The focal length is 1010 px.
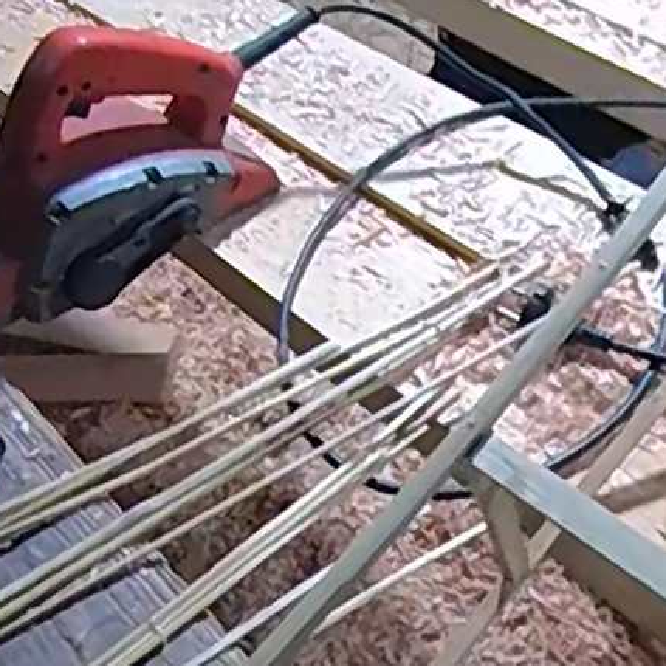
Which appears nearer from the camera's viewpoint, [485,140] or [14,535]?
[14,535]

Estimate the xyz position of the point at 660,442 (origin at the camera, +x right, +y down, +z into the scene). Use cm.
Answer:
(18.2, 6.1, 58.6)

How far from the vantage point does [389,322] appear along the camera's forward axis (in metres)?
0.644

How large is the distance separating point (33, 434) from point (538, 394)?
0.293m

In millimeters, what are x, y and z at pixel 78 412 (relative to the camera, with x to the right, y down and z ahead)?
(-273, 86, 1062)

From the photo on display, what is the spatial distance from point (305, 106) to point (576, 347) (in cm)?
30.7

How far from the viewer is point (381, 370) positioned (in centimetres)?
60.7

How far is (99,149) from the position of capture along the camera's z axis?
2.033 feet

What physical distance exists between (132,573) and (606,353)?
302 mm

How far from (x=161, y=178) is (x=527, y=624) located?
0.536 metres

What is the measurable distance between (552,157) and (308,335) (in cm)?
23.7

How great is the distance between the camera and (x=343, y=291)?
668mm

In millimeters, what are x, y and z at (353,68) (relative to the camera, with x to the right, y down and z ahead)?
(17, -215, 816)

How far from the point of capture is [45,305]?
612 millimetres

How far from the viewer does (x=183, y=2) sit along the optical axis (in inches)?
36.00

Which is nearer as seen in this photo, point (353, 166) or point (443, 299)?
point (443, 299)

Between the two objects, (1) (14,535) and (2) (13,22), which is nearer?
(1) (14,535)

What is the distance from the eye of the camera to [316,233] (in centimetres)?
70.6

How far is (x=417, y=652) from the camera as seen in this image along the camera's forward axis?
0.903m

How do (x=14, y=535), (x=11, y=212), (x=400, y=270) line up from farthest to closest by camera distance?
(x=400, y=270), (x=11, y=212), (x=14, y=535)

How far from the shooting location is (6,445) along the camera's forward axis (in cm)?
54.9

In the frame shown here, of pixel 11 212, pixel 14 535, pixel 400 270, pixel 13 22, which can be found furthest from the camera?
pixel 13 22

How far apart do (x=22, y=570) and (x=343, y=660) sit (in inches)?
17.53
